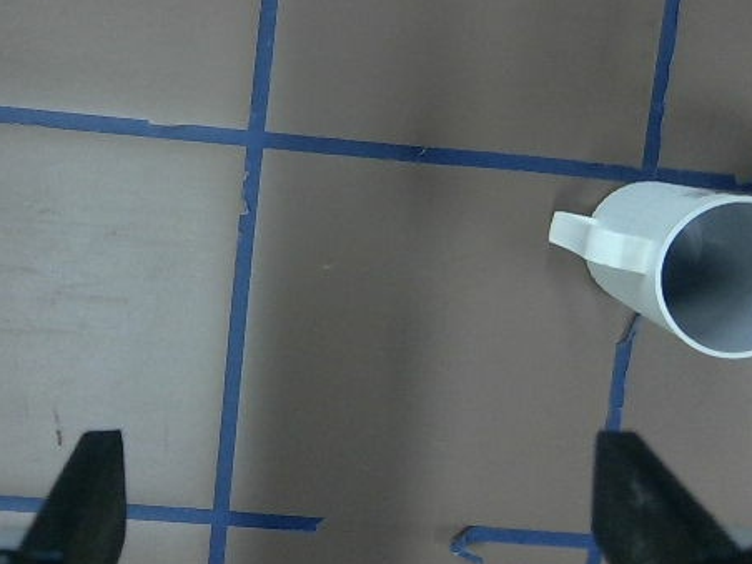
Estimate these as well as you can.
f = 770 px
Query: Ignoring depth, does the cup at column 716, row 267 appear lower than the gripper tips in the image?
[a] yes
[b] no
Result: [b]
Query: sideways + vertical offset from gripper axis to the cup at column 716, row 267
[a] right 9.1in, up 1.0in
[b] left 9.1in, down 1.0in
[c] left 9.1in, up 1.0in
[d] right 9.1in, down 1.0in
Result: [d]
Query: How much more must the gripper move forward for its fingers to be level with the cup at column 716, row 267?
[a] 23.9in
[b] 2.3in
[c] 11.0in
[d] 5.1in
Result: [c]
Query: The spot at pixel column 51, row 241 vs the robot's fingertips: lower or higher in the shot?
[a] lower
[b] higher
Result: [b]
